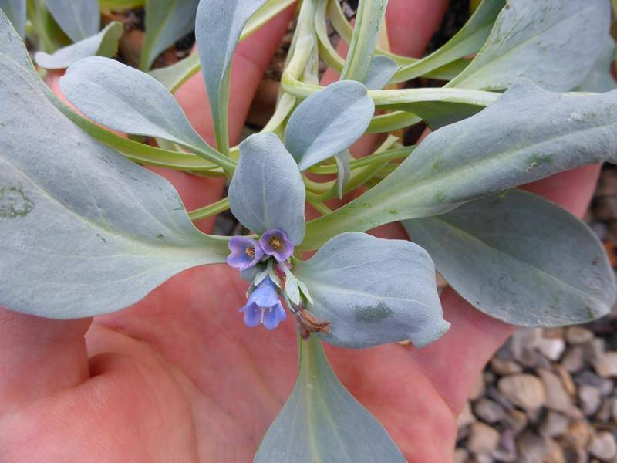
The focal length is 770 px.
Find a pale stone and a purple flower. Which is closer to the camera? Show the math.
Pale stone: pixel (557, 393), depth ≈ 33.0 cm
Purple flower: pixel (264, 306), depth ≈ 17.1 cm
Comparison: 17.1 < 33.0
Answer: purple flower
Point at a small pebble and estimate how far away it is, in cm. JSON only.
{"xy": [523, 390], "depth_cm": 32.9}
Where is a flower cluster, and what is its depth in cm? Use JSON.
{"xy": [264, 278], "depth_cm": 18.0}
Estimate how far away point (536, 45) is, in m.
0.211
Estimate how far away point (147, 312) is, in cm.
23.4
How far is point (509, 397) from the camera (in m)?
0.331
